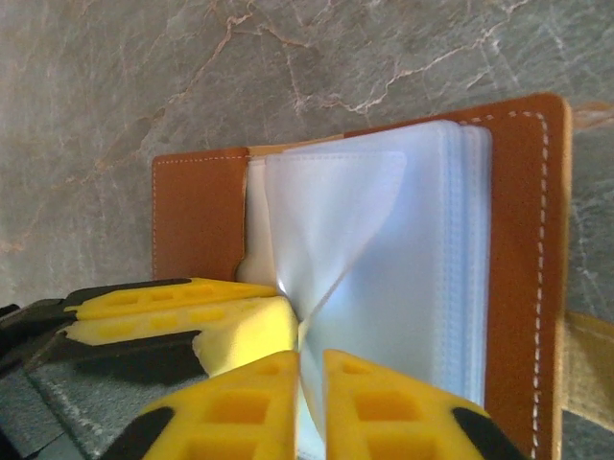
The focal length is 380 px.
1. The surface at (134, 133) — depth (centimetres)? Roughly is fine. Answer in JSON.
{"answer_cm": 20}
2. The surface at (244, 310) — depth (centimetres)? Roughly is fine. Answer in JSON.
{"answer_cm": 11}
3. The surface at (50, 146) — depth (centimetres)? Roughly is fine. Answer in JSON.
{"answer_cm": 26}
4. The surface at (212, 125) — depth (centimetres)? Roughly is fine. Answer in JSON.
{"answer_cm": 16}
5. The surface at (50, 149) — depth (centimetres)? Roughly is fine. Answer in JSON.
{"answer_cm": 27}
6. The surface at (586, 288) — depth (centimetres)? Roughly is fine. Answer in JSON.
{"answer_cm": 8}
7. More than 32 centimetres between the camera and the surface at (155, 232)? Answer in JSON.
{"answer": false}
